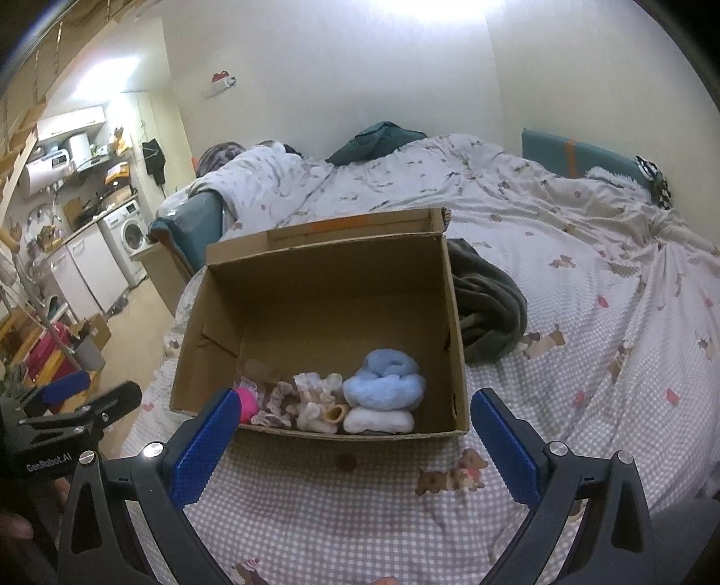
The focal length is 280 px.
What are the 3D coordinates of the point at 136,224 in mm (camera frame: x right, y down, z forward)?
(-2439, -956, 2205)

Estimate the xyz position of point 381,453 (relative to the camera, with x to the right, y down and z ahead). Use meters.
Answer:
(0.024, 0.145, 0.256)

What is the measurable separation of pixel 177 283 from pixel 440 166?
1213mm

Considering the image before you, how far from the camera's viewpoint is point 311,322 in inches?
14.22

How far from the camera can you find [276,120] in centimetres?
137.4

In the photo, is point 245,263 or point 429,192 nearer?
point 245,263

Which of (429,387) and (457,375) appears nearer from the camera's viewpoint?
(457,375)

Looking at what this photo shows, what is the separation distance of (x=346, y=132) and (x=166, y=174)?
2.640 m

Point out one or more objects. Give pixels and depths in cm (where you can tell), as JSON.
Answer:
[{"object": "open cardboard box", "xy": [324, 288], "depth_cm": 35.0}, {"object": "pink ball", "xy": [246, 403]}, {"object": "rumpled duvet", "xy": [563, 216], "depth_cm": 56.2}, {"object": "dark garment", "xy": [486, 306], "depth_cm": 31.0}]

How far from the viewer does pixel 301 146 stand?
4.878 feet

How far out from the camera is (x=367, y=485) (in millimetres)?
228

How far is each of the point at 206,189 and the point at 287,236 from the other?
459mm

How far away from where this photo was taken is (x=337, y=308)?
363 mm

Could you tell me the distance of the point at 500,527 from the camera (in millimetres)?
156

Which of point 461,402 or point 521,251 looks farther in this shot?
point 521,251

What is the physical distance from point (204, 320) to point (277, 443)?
0.171m

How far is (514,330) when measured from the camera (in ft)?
0.966

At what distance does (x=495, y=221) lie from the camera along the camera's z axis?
24.31 inches
